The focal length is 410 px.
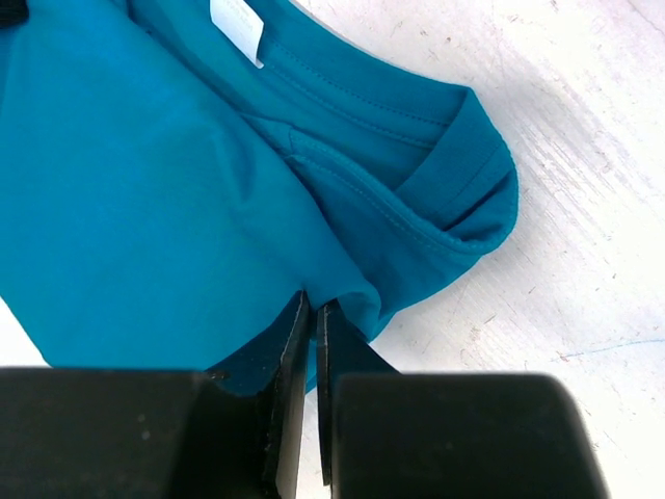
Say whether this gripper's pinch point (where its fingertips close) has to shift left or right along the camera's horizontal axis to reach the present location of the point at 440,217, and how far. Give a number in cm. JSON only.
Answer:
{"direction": "right", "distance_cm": 4.3}

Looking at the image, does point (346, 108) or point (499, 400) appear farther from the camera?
point (346, 108)

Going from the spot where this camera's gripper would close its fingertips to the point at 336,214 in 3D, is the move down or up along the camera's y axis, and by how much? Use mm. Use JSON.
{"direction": "up", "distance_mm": 32}

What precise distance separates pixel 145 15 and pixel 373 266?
0.132 meters

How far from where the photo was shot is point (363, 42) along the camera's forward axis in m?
0.141

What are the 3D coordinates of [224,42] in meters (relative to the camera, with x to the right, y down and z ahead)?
(-0.040, -0.079, 0.150)

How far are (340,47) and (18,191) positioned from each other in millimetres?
161

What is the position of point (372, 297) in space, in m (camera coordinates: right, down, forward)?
(0.014, 0.015, 0.143)

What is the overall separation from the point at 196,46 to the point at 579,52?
0.132m

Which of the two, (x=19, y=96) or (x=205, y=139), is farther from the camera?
(x=19, y=96)

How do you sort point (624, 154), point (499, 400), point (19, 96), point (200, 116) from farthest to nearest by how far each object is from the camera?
point (19, 96) → point (200, 116) → point (624, 154) → point (499, 400)

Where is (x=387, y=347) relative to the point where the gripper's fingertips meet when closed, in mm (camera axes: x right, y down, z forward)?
(29, 23, 25)

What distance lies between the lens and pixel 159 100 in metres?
0.152

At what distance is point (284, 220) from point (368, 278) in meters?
0.038

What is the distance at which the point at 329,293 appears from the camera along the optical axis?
0.137 meters

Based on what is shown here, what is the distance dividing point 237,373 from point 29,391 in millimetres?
44

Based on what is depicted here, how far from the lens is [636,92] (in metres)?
0.121

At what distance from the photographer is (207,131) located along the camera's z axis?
147 mm

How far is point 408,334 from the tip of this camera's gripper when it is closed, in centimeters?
4.6

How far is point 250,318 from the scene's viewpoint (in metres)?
0.168

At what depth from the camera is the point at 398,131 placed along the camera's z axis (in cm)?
14.0

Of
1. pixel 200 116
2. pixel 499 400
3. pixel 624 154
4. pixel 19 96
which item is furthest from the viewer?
pixel 19 96

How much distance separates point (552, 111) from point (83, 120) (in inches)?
7.07

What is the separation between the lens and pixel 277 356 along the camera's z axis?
0.281 ft

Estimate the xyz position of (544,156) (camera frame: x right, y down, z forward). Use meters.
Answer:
(0.070, -0.033, 0.134)

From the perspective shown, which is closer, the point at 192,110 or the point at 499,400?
the point at 499,400

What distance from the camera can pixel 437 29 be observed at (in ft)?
0.435
